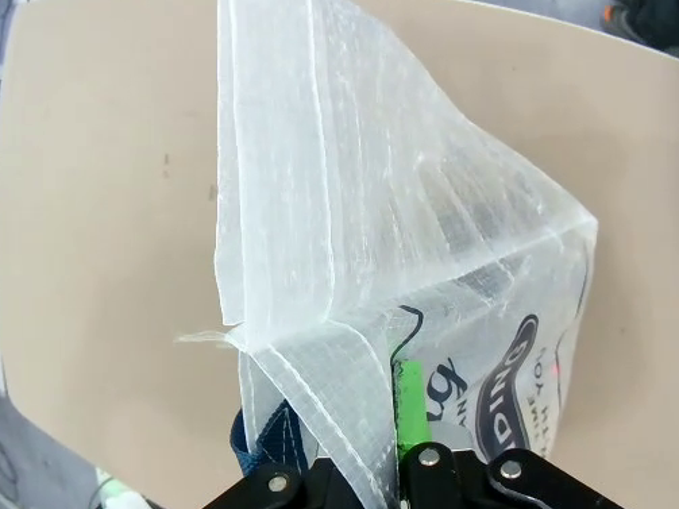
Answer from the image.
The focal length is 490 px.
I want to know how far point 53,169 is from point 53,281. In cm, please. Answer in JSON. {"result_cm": 13.5}
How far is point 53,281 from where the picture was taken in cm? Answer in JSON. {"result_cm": 52.1}
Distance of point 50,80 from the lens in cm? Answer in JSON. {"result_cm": 46.8}
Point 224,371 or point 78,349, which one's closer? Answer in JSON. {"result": "point 224,371"}
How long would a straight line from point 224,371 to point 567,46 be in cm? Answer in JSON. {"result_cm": 41.4}
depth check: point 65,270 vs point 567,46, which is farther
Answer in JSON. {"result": "point 65,270"}
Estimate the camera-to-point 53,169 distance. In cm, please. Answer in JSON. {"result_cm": 48.8}
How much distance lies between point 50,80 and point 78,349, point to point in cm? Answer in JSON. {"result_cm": 32.0}
